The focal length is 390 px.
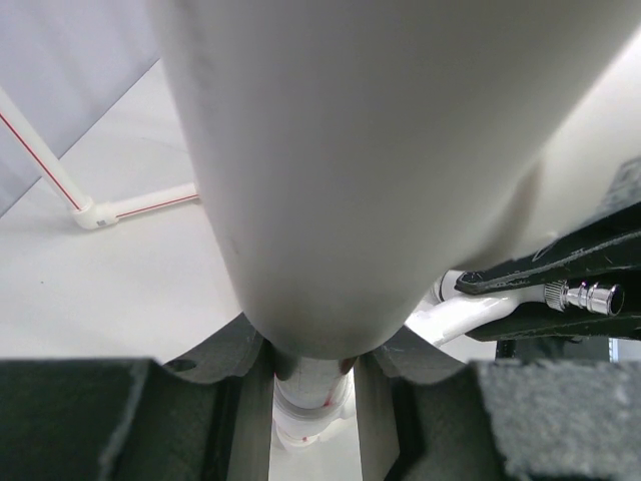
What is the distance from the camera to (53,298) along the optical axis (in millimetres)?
497

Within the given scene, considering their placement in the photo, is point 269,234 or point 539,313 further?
point 539,313

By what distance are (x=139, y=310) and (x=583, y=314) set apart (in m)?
0.474

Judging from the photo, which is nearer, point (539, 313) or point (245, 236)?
point (245, 236)

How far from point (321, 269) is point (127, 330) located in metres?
0.492

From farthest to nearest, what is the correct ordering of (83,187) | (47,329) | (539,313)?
(83,187), (47,329), (539,313)

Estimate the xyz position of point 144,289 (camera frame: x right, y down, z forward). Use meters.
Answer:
(-0.235, 0.059, 0.510)

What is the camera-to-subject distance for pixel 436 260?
6.8 cm

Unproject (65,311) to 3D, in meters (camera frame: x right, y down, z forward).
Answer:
(-0.326, 0.085, 0.489)

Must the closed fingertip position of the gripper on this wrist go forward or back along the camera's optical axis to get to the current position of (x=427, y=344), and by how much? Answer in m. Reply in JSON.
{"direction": "back", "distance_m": 0.062}

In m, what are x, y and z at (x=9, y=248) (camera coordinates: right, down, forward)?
(-0.434, 0.006, 0.534)

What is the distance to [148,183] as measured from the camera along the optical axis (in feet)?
1.990

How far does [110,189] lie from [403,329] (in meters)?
0.617

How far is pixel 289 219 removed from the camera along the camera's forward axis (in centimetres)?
5.7

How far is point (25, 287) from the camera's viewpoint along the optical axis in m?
0.504

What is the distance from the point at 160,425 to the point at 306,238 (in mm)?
31

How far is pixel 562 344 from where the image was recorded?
0.493m

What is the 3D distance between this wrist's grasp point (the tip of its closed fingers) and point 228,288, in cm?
39.0

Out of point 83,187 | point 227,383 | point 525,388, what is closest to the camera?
point 525,388

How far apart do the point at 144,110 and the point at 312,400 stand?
70.8 centimetres

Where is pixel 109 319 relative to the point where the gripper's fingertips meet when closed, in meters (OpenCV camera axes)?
(-0.266, 0.077, 0.336)

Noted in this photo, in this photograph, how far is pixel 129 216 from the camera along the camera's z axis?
0.569 m

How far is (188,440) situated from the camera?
0.048 metres

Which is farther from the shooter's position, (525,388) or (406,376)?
(406,376)

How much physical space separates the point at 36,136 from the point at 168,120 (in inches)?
11.40

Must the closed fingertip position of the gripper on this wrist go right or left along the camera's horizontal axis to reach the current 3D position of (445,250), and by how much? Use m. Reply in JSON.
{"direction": "right", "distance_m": 0.023}

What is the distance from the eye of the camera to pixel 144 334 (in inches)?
18.83
